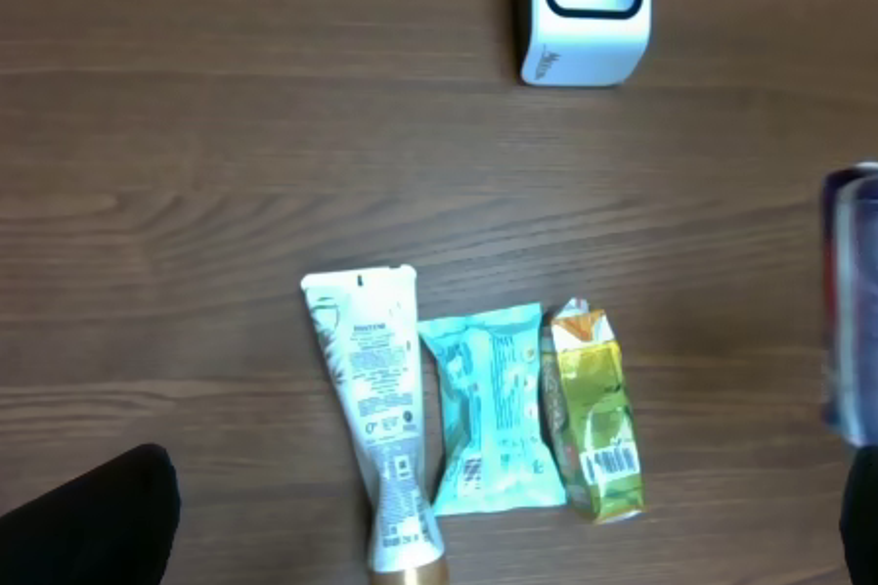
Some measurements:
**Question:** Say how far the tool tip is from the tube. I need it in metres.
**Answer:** 0.332 m

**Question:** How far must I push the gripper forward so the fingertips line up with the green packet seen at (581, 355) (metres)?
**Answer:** 0.279 m

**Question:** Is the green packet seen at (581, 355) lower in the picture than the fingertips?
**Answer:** no

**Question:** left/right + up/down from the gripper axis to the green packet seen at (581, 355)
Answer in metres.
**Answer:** 0.054 m right and 0.172 m down

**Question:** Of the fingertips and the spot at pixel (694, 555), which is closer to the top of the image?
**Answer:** the fingertips

